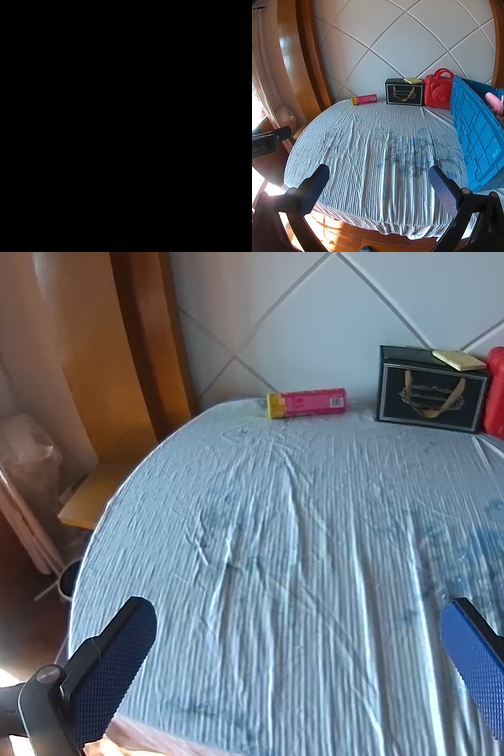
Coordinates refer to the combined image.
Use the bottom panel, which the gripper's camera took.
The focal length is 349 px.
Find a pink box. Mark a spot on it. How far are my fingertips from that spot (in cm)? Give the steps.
Where the fingertips would meet: pixel (298, 588), depth ~ 13.1 cm
Pink box: pixel (306, 403), depth ~ 90.1 cm
Ahead = object depth - fingertip depth = 90.1 - 13.1 = 77.0 cm
Right of the fingertips ~ 1.8 cm
Down from the fingertips ~ -28.5 cm
Straight-line distance = sqrt(ahead**2 + right**2 + down**2) = sqrt(77.0**2 + 1.8**2 + (-28.5)**2) = 82.1 cm
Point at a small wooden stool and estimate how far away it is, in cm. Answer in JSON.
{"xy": [91, 496], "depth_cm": 102.8}
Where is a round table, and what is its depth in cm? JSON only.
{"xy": [306, 564], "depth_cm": 58.9}
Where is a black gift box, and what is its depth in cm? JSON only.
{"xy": [430, 396], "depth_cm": 81.2}
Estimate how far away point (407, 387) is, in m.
0.806
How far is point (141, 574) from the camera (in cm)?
58.3
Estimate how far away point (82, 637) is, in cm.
48.6
